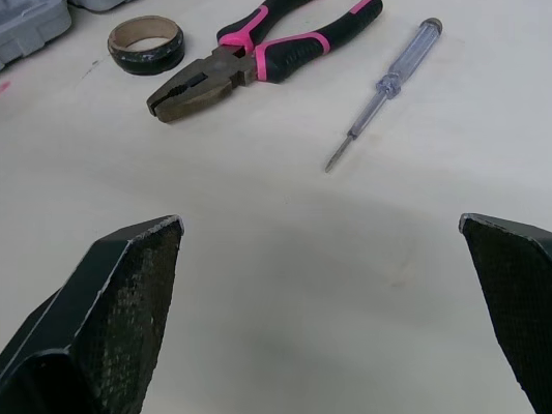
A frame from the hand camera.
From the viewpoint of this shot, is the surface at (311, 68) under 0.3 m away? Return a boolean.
true
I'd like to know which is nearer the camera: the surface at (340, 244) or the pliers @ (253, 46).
the surface at (340, 244)
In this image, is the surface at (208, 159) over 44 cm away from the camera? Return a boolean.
false
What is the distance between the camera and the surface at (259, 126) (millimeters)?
199 mm
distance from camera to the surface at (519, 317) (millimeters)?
77 mm
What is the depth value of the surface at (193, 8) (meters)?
0.254 m
